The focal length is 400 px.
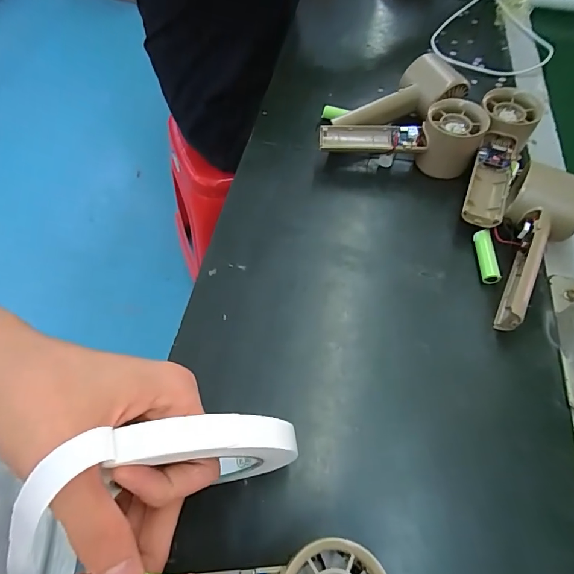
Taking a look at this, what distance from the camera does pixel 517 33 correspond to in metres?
0.543

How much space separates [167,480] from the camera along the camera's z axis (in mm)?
180

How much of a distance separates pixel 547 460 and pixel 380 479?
0.115 meters

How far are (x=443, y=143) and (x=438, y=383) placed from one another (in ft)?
0.737

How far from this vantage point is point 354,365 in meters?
0.314

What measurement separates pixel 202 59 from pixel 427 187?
0.456 metres

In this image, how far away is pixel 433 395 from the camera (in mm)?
301

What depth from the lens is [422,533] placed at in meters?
0.260

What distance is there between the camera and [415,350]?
318 millimetres

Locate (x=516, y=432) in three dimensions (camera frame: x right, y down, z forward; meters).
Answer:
(0.164, 0.104, 0.284)

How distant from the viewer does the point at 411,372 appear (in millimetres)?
310

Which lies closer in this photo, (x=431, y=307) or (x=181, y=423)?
(x=181, y=423)

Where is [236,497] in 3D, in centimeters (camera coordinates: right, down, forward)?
(-3.4, 14.2, 26.7)

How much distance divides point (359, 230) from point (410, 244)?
5.0 centimetres

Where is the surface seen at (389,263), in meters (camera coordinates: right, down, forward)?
(0.093, -0.021, 0.359)

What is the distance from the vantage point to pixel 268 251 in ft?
1.207

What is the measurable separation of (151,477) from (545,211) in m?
0.346

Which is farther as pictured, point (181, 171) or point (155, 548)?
point (181, 171)

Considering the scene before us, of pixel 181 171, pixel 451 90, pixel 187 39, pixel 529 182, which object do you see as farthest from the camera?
pixel 181 171

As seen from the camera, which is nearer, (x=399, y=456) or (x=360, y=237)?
(x=399, y=456)

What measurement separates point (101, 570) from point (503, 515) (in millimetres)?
242

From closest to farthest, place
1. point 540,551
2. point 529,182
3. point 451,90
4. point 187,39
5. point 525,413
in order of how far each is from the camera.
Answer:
1. point 540,551
2. point 525,413
3. point 529,182
4. point 451,90
5. point 187,39

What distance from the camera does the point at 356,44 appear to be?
55.8 centimetres
